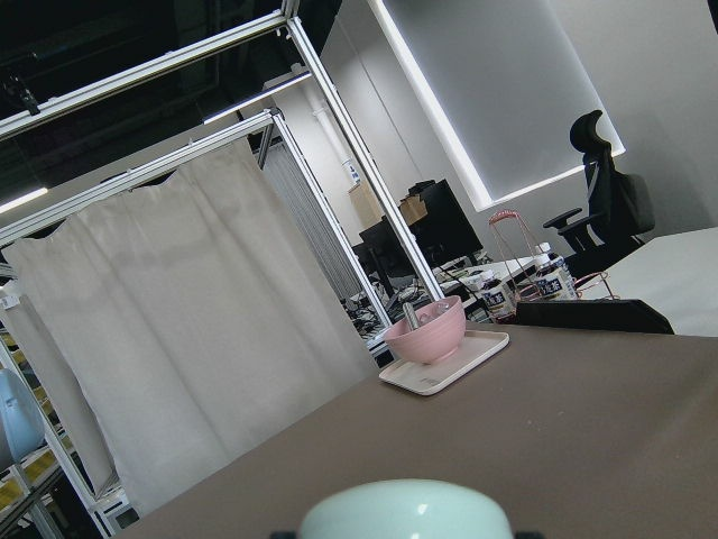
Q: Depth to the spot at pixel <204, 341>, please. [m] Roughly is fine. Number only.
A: 1.8
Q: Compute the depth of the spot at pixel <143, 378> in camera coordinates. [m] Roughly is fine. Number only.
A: 1.7
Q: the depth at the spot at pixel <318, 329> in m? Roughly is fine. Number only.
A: 1.9
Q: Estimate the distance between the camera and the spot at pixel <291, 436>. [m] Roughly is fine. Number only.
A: 1.2
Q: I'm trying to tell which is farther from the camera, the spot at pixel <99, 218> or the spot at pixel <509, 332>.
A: spot at pixel <99, 218>
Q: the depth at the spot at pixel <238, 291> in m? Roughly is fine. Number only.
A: 1.8
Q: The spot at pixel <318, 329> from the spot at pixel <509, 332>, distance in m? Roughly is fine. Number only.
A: 0.9
